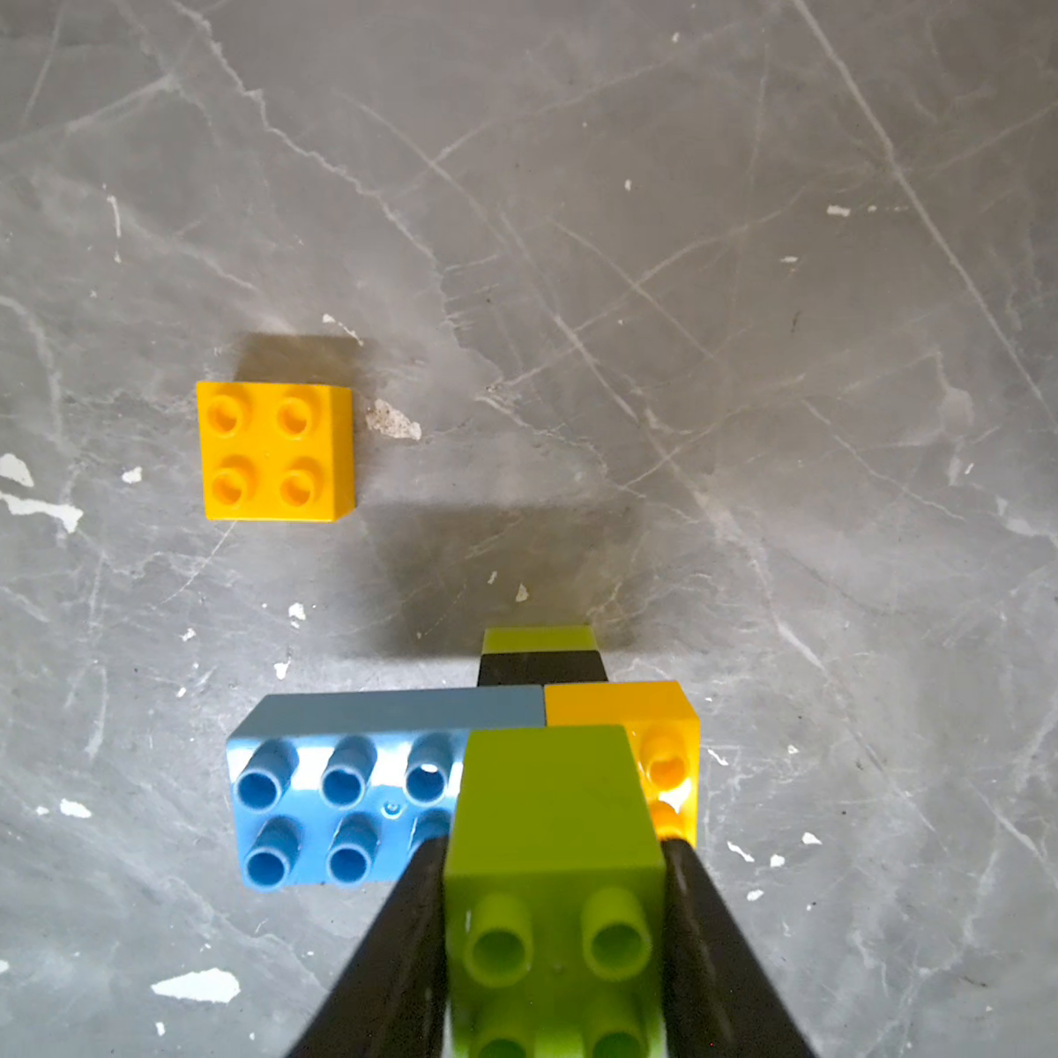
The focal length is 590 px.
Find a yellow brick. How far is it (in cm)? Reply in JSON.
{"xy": [275, 431], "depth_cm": 14.4}
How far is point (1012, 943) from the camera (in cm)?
20.8
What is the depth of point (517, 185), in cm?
15.7
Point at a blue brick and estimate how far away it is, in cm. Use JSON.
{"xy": [340, 765], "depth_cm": 11.8}
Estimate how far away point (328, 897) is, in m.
0.188
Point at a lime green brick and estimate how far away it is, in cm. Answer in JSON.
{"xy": [552, 868], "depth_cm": 7.7}
